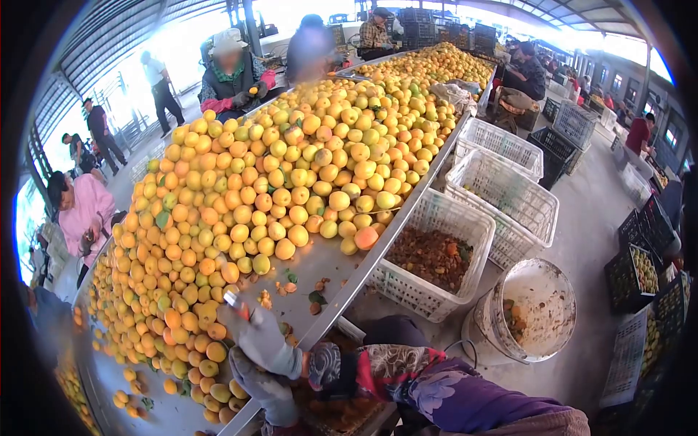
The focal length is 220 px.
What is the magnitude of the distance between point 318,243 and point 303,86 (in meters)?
1.229

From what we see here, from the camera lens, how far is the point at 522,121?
1.655m

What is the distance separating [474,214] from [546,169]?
103.9cm

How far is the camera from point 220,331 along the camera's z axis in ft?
1.173

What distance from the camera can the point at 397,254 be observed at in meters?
0.925

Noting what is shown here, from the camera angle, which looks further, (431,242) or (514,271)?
(431,242)

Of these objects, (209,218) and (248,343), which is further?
(209,218)

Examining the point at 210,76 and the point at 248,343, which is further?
the point at 210,76

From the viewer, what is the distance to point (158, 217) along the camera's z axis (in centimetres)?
39.9

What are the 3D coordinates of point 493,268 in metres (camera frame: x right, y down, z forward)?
(0.620, 0.225, 0.885)

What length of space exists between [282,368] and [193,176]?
0.495m

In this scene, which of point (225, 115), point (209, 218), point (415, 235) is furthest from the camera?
point (225, 115)

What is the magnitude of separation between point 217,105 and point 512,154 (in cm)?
191.1

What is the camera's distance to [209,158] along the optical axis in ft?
1.546

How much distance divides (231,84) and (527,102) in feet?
7.792

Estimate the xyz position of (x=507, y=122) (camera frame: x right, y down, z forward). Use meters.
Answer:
(1.377, -0.905, 1.592)

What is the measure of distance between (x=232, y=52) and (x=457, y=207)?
1.595 meters

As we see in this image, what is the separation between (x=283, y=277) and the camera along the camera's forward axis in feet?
1.604

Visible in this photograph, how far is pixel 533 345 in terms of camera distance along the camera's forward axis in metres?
0.510

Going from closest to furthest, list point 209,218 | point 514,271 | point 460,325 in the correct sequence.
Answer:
point 209,218 → point 514,271 → point 460,325

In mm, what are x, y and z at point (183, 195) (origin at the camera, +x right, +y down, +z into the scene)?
(-464, -65, 456)

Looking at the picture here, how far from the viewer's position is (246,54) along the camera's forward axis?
3.413 feet

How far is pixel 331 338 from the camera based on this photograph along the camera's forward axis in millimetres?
726
